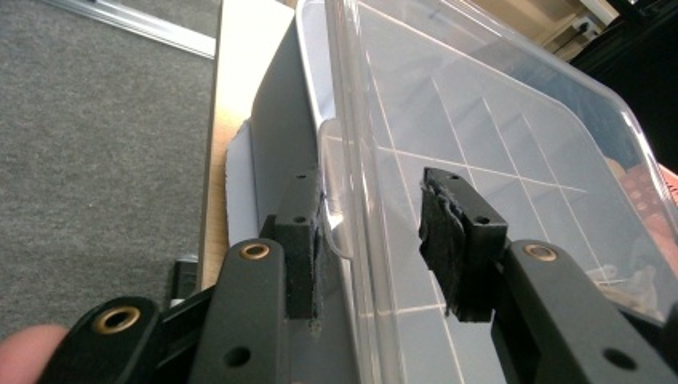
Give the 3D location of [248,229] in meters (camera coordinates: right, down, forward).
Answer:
(-0.047, 0.020, 0.183)

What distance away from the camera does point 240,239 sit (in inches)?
7.07

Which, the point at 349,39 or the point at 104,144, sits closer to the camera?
the point at 349,39

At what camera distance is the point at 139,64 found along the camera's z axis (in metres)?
0.999

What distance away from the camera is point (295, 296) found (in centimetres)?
7.7

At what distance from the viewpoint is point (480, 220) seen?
0.075 meters

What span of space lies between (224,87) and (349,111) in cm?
16.4

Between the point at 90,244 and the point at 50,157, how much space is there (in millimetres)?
220

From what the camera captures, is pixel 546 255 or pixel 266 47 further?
pixel 266 47

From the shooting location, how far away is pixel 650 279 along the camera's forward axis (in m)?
0.260

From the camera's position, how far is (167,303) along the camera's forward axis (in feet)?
2.488

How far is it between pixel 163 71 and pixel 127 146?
0.299m

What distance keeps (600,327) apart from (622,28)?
5.848 ft

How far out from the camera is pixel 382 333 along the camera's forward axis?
85mm

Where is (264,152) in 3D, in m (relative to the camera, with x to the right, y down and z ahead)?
(-0.039, -0.021, 0.181)

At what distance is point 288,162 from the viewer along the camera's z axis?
5.96 inches

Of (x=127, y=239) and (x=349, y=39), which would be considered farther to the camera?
(x=127, y=239)
